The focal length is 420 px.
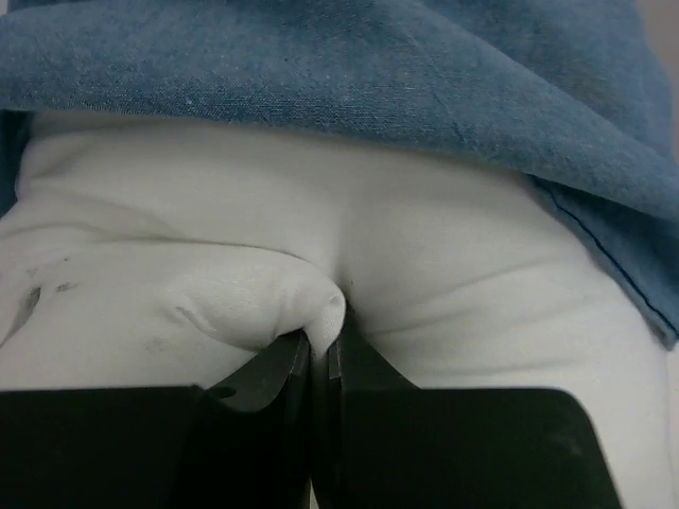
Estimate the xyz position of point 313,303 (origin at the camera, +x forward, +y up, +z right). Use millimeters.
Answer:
(114, -12, -8)

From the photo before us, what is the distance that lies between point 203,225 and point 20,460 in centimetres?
9.1

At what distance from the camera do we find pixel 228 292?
110 mm

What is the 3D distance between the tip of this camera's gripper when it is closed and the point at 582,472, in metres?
0.122

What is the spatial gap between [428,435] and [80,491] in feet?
0.083

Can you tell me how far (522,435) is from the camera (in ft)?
0.102

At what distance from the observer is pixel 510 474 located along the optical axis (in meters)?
0.030

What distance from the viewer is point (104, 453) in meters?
0.031

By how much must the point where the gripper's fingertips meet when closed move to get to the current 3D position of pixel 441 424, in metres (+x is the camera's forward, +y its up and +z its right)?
(-0.117, 0.006, 0.013)

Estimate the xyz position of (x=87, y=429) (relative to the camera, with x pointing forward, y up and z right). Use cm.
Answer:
(3.2, -1.3, -2.0)

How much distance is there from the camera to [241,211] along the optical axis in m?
0.118

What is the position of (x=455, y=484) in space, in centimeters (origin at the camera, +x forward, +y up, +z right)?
(2.9, -1.6, 0.8)

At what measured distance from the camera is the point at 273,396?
0.231ft

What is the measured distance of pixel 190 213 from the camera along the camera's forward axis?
0.117 metres

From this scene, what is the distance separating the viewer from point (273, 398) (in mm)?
69

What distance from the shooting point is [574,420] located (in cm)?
3.3
